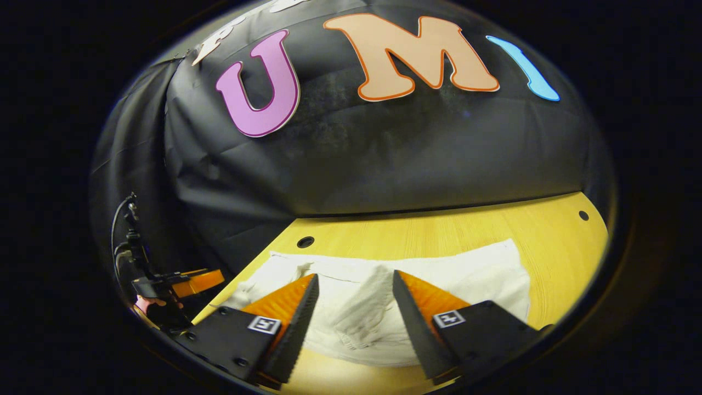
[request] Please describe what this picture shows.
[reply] A fisheye view shows two black and orange gripper fingers over a white cloth on a light wooden table, with colourful letters on a black backdrop behind it.
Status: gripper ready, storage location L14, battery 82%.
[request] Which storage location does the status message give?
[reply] L14
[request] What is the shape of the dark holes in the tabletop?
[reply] Round
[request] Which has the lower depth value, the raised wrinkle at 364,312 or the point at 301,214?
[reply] Comparing how far the raised wrinkle at 364,312 and the point at 301,214 are from the camera, the nearer is the raised wrinkle at 364,312.
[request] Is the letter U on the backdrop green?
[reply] No, the letter U is purple.
